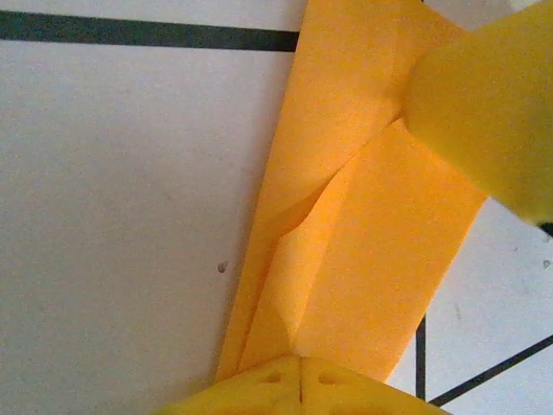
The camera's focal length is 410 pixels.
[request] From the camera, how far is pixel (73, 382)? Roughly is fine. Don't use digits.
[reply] seven centimetres
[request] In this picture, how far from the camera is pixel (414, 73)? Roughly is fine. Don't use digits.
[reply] nine centimetres
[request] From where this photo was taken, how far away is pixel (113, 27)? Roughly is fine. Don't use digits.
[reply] seven centimetres
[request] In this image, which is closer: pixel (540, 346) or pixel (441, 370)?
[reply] pixel (441, 370)
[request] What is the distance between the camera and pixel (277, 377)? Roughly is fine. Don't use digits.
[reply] eight centimetres
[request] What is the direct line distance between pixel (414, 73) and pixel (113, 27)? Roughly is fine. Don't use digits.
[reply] six centimetres
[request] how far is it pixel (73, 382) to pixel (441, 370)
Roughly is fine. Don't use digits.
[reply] ten centimetres
